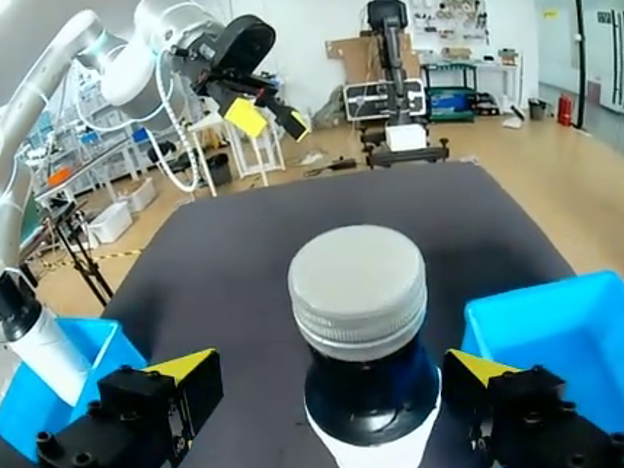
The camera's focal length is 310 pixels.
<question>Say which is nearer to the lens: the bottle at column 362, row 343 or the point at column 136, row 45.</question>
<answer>It's the bottle at column 362, row 343.</answer>
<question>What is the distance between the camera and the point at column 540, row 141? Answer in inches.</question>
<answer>Depth: 96.7 inches.</answer>
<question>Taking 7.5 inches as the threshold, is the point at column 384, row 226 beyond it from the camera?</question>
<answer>Yes.</answer>
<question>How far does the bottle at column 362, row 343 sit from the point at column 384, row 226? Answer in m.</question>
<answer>Estimated: 0.387 metres.</answer>
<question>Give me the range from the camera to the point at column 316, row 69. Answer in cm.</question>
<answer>I'd say 366.7 centimetres.</answer>
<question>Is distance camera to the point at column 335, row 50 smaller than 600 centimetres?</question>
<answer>Yes.</answer>
